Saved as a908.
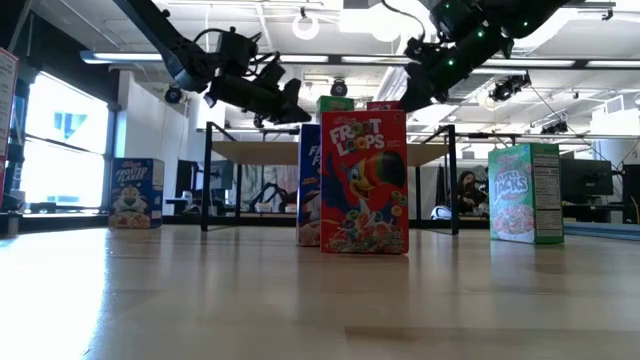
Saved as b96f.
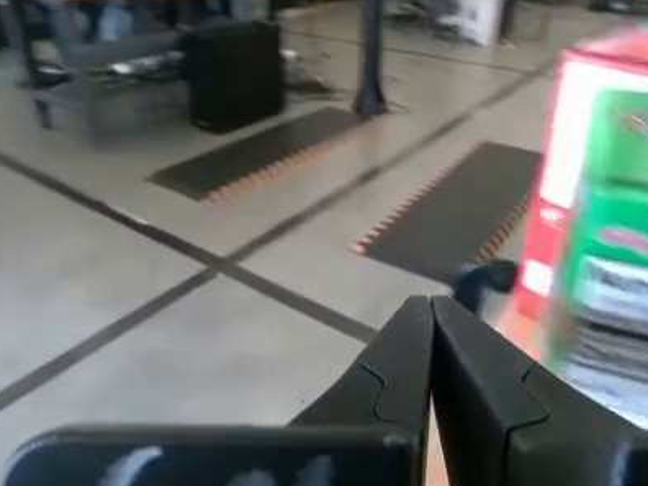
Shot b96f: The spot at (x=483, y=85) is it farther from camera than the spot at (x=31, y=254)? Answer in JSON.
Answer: {"estimate": true}
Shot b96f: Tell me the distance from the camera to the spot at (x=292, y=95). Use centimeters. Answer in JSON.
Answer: {"estimate_cm": 378}
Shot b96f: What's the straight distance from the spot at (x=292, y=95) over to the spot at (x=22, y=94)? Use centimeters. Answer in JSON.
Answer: {"estimate_cm": 181}
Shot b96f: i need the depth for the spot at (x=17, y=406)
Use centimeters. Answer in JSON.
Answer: {"estimate_cm": 150}
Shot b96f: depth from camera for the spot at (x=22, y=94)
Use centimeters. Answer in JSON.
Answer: {"estimate_cm": 379}
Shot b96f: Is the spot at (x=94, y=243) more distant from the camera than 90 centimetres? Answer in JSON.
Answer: {"estimate": true}
